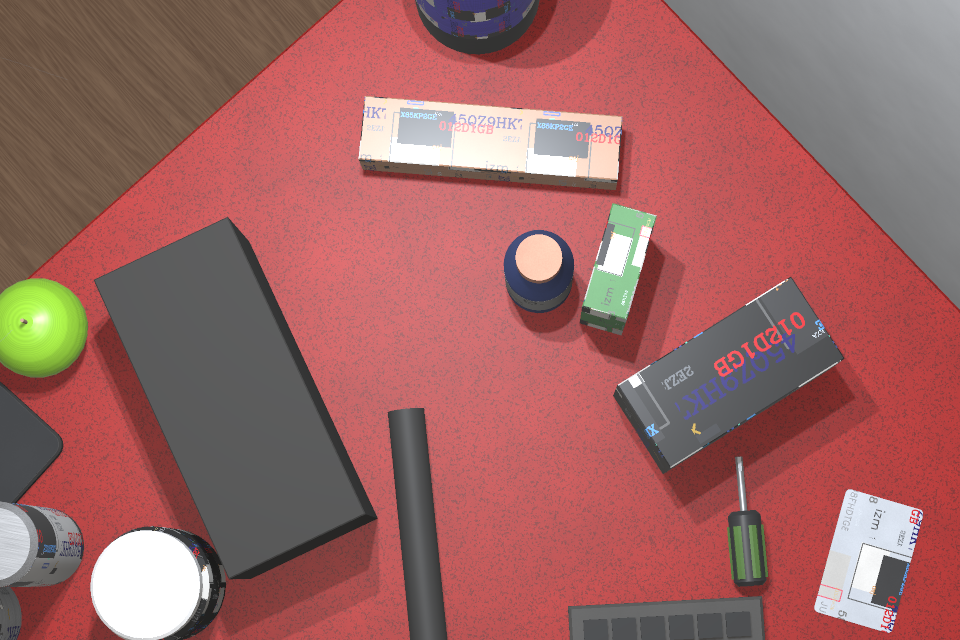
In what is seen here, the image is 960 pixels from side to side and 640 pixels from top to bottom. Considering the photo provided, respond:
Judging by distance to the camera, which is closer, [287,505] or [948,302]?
[287,505]

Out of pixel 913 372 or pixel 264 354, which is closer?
pixel 264 354

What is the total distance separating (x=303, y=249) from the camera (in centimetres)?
138.6

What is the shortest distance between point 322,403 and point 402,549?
0.112 metres

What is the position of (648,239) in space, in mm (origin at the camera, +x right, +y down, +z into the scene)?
(109, -52, 1291)

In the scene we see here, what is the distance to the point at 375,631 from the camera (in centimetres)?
135.1

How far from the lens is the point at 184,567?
126.7cm

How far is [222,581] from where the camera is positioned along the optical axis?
1.339 metres

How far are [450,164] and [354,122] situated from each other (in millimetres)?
87

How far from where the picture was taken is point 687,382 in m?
1.288

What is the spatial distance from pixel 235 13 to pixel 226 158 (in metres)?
1.008

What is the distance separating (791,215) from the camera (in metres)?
1.379

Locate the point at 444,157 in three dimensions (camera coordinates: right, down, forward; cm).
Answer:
(-2.4, -11.0, 135.4)

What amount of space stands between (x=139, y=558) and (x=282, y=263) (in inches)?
9.35

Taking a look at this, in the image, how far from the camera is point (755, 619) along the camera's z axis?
1331 millimetres

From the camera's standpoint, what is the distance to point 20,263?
2.336 meters

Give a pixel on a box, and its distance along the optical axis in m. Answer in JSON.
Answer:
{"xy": [727, 375], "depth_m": 1.288}

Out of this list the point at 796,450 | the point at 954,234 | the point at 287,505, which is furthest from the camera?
the point at 954,234
